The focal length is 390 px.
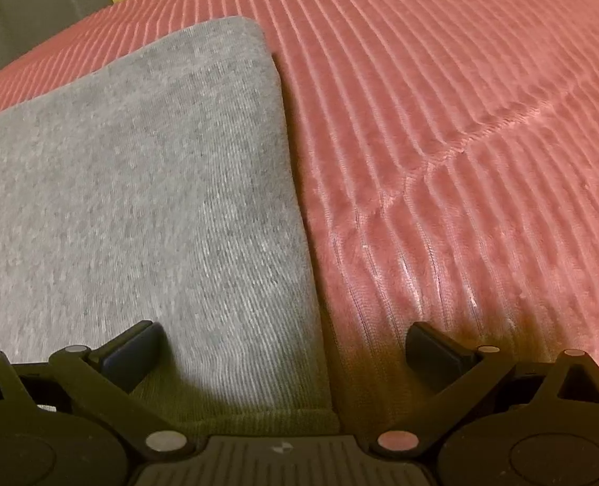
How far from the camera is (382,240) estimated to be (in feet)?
0.591

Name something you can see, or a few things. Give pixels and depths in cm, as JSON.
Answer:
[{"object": "pink ribbed bedspread", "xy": [488, 141], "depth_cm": 19.5}]

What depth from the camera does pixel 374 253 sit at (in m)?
0.178

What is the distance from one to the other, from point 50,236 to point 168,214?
2.67 inches

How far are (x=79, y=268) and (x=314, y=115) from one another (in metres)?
0.153

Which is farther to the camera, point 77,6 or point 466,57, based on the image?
point 77,6

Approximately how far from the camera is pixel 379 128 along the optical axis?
0.210 meters

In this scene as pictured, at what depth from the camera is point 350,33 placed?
0.258 m

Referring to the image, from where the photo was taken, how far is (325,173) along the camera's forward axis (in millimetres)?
202

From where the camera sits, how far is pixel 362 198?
19.1cm

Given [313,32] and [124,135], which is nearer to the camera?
[124,135]

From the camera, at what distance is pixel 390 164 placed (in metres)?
0.198

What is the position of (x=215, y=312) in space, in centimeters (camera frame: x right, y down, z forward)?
(-2.8, 2.4, 12.9)

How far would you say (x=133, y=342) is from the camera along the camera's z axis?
108 mm

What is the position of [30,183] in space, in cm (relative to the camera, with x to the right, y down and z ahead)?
(-15.2, -3.3, 18.2)

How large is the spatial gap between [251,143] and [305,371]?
0.097 meters

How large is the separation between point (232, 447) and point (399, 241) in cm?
14.0

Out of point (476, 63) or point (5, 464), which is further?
point (476, 63)
